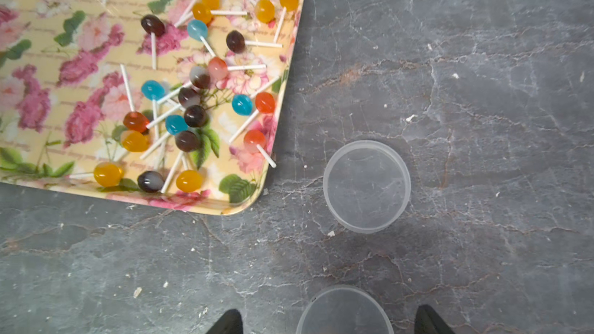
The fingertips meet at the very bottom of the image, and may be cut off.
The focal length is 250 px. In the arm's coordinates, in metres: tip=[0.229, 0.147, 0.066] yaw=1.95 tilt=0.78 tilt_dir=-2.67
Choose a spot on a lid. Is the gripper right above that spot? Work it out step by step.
Lid: at (367, 180)
Spot straight below the gripper: (335, 309)
Offset right in the picture ≈ 0.022 m
Offset up in the picture ≈ 0.073 m
Picture right, in the arm's axes = (cos(yaw), sin(yaw)) = (cos(1.95), sin(1.95)) = (-0.370, 0.929)
Picture up, in the arm's axes = (-sin(yaw), cos(yaw)) = (-0.929, -0.370)
Move = offset right × picture right + offset up × picture up = 0.022 × (-0.370, 0.929) + 0.073 × (-0.929, -0.370) = (-0.076, -0.007) m
New position = tip + move = (0.229, 0.147) + (-0.076, -0.007) = (0.153, 0.140) m
Length of the move = √((-0.076)² + (-0.007)²) = 0.076 m
Lined up (within 0.02 m)? 0.076 ≥ 0.02, so no
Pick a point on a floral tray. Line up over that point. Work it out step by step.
Floral tray: at (53, 42)
Spot straight below the gripper: (335, 309)
Offset right in the picture ≈ -0.248 m
Offset up in the picture ≈ 0.194 m
Picture right, in the arm's axes = (cos(yaw), sin(yaw)) = (cos(1.95), sin(1.95)) = (-0.370, 0.929)
Picture up, in the arm's axes = (-sin(yaw), cos(yaw)) = (-0.929, -0.370)
Move = offset right × picture right + offset up × picture up = -0.248 × (-0.370, 0.929) + 0.194 × (-0.929, -0.370) = (-0.088, -0.302) m
New position = tip + move = (0.229, 0.147) + (-0.088, -0.302) = (0.141, -0.155) m
Length of the move = √((-0.088)² + (-0.302)²) = 0.315 m
Lined up already (within 0.02 m)? 0.315 ≥ 0.02, so no
